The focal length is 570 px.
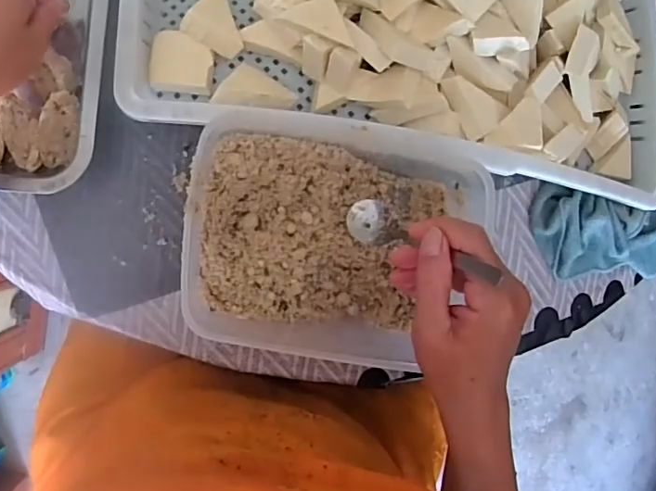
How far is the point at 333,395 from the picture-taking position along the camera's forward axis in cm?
47.2

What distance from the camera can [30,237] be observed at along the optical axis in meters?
0.401

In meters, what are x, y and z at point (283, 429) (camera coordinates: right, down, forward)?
(-0.028, 0.127, 0.384)

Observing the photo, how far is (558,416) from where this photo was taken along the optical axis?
124.9cm

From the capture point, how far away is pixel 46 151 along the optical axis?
381 millimetres

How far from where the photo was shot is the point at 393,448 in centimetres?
46.9

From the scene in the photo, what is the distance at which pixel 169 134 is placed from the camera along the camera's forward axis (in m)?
0.419

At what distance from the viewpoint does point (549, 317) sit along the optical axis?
48.7 centimetres

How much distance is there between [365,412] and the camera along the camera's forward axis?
1.540 ft

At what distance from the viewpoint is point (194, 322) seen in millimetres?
355
